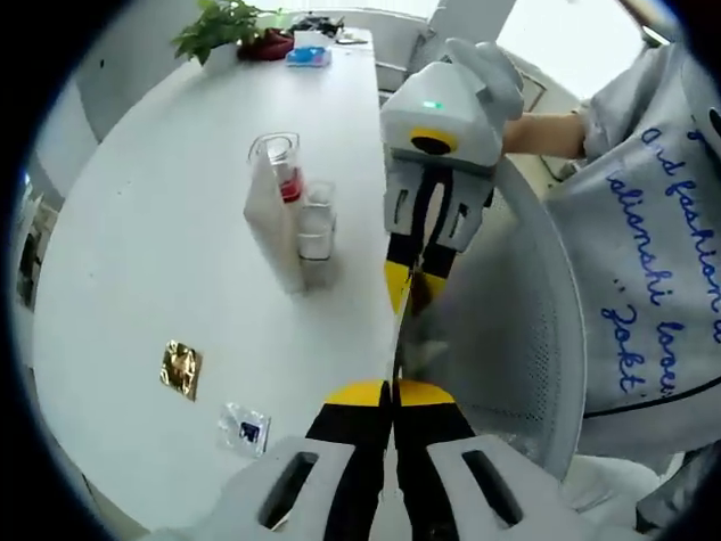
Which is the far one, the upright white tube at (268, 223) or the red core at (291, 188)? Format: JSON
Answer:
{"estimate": "red core"}
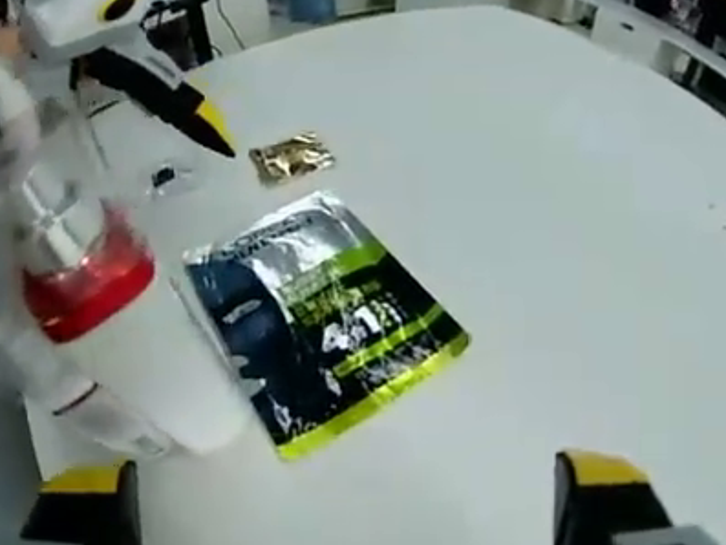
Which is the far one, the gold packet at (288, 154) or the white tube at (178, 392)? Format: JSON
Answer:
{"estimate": "gold packet"}
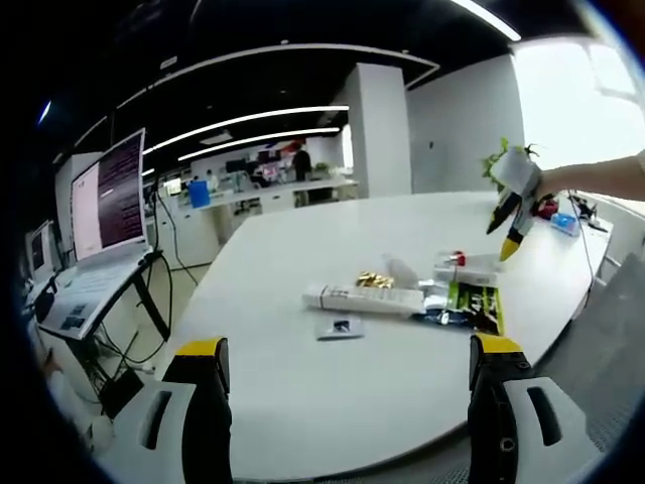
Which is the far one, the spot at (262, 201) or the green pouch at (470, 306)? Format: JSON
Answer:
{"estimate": "spot at (262, 201)"}
